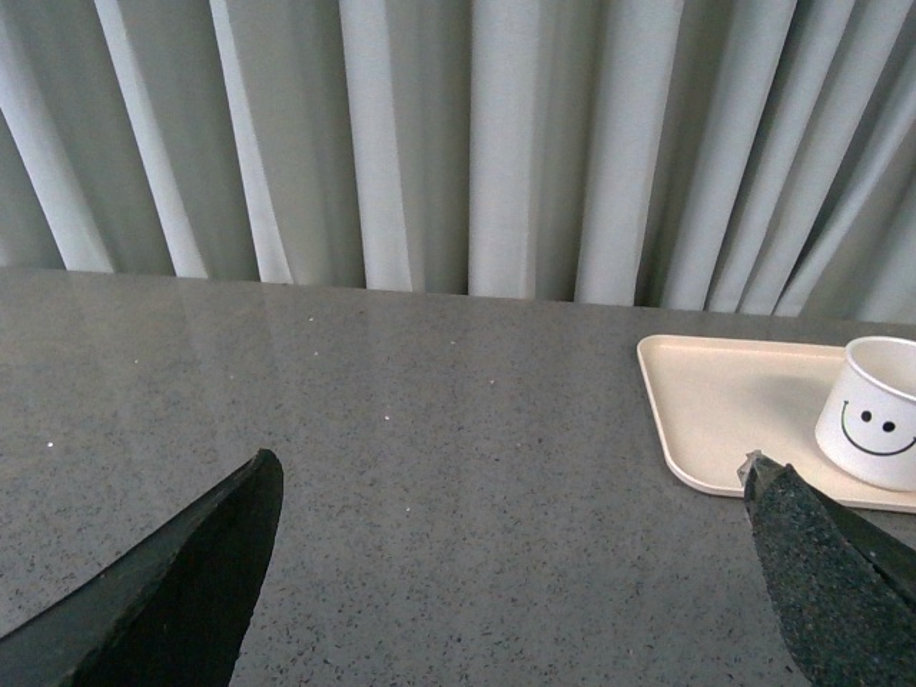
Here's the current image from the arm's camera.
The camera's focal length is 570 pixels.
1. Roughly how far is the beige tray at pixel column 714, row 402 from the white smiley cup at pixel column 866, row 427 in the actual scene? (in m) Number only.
0.124
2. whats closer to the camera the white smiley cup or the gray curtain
white smiley cup
